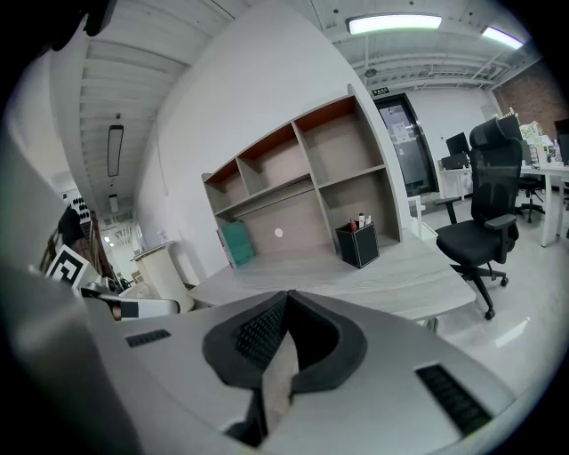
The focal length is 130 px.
If I'm looking through this camera, how far away is the black pen holder at <358, 244>? Report lengths in cm. A rough figure will do.
It's about 34 cm away.

How much is the distance from pixel <345, 134> to the grey wooden desk at <356, 275>? Report lengths in cm. A rough figure will do.
Straight line: 55 cm.

Pixel <186, 257> is how far from the camera? Report lengths in cm. A rough figure will do.
Roughly 140 cm.

In this picture, how far from the camera is the grey wooden desk at <356, 275>? Report lengths in cm. A rough figure will do.
Its depth is about 33 cm.

